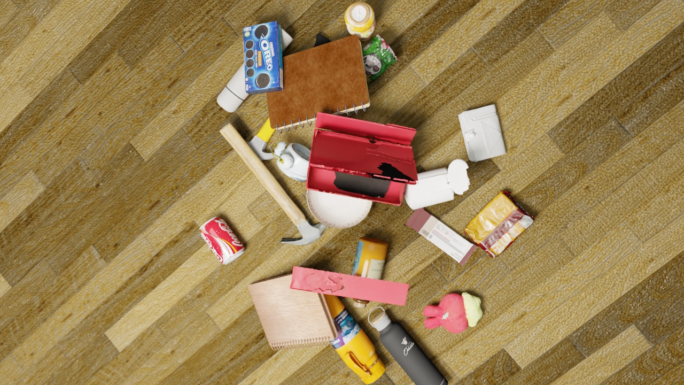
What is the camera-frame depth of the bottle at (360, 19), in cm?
105.4
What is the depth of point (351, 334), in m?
1.07
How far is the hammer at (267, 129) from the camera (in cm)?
112.9
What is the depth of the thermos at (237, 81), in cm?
112.2
